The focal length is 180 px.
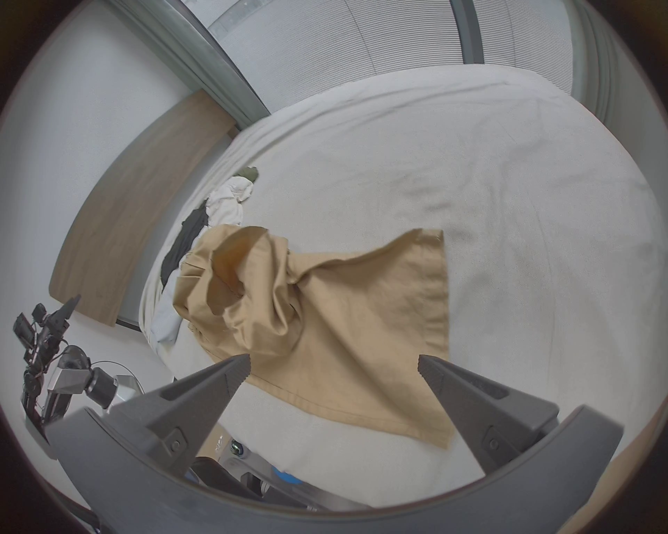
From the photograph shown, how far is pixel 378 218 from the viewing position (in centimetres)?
25.1

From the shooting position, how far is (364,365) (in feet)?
0.507

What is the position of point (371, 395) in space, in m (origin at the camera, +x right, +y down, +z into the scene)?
(0.039, 0.131, 0.159)

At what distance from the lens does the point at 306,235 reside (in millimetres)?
299

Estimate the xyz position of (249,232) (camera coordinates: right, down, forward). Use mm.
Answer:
(-117, -49, 237)

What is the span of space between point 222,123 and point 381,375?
1590 millimetres

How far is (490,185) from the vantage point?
0.191 m

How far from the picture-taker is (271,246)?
0.221 meters

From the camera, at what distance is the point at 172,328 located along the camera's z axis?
1.126ft

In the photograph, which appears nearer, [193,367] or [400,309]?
[400,309]

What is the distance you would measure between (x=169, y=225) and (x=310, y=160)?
92.1 cm

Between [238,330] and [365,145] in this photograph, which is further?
[365,145]

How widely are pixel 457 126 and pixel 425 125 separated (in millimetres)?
69

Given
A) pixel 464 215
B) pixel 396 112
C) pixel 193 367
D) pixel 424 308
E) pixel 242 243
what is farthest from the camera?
pixel 396 112

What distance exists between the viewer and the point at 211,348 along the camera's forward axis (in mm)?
270

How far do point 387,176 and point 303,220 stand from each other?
0.165m

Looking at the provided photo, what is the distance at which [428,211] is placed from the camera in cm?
21.9

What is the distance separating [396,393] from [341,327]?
8.2cm

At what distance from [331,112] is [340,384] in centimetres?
75.3

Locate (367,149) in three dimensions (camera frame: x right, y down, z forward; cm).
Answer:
(7.3, -24.7, 33.3)

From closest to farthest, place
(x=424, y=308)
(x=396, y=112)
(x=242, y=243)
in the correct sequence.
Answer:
(x=424, y=308) < (x=242, y=243) < (x=396, y=112)

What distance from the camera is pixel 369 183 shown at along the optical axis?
28.7 cm
